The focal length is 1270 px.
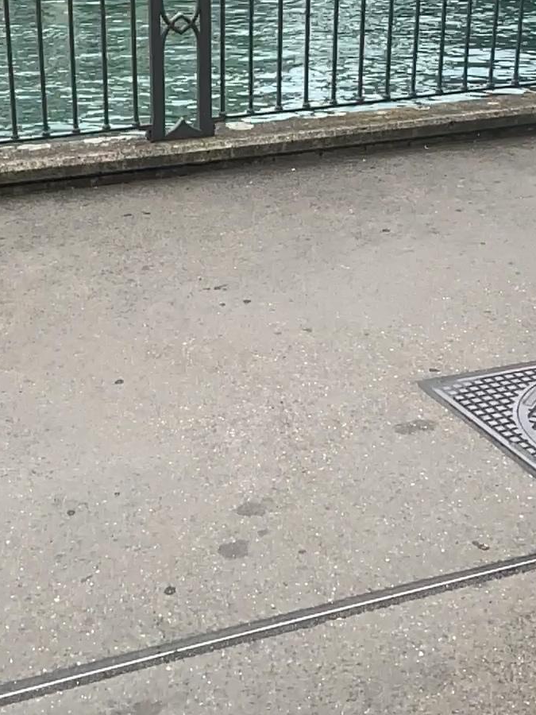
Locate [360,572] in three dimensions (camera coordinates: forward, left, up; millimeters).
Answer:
(2498, -175, -407)

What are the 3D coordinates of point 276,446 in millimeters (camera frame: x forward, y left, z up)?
(2960, -20, -204)

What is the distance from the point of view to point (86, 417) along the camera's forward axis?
309 cm

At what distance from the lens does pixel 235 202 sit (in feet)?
14.8

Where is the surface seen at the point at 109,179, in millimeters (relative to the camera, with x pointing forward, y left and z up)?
(4762, 598, 676)

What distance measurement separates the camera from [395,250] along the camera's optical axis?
13.4ft

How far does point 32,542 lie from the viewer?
2.59m

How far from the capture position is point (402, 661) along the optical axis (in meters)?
2.26

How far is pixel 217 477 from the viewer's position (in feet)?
9.30

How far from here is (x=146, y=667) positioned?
224 centimetres

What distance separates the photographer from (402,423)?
3.06 metres

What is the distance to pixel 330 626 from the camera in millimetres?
2346
